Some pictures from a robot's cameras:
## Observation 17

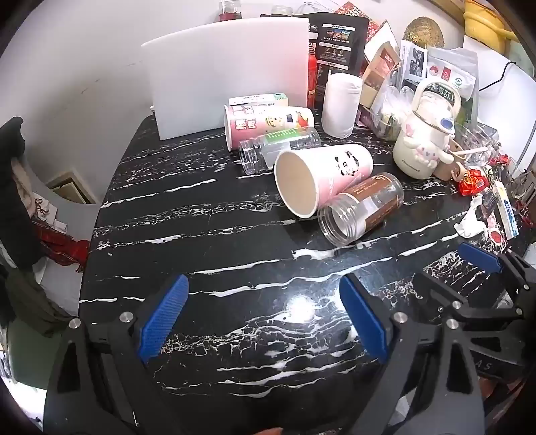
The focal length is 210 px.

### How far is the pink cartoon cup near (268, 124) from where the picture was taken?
33.8 cm

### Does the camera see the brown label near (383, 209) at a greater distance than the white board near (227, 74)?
no

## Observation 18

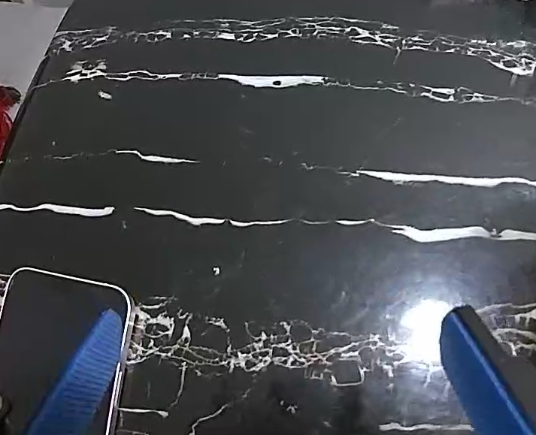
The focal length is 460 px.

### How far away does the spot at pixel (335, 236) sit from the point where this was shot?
21.5 cm

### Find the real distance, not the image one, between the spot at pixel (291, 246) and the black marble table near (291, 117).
7.3 cm

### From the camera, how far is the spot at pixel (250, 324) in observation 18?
20.3 cm

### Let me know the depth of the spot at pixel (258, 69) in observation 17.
35.4 cm

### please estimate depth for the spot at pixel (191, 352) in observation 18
20.0 cm

